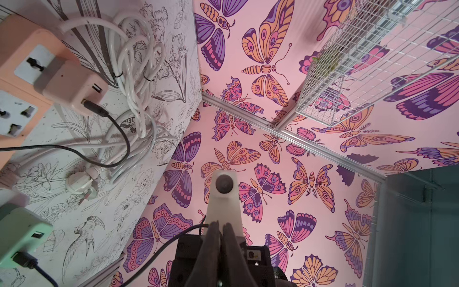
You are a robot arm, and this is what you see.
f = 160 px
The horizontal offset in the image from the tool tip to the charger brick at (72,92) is 143 millimeters to the left.
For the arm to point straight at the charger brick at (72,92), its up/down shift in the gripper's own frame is 58 millimeters up.
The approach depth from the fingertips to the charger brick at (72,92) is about 94 millimeters.
